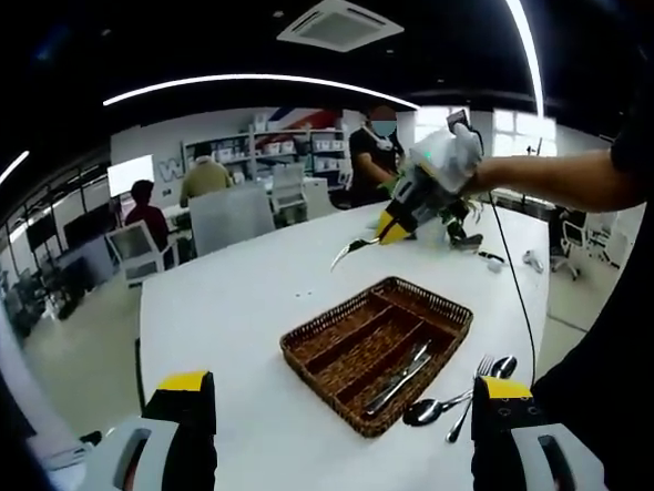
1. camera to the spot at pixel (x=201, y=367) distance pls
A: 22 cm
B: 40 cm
B
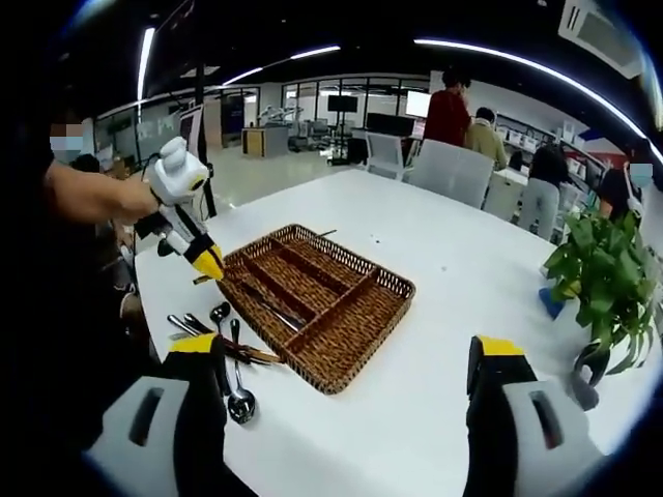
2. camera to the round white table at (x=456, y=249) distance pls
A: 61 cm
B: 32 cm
A
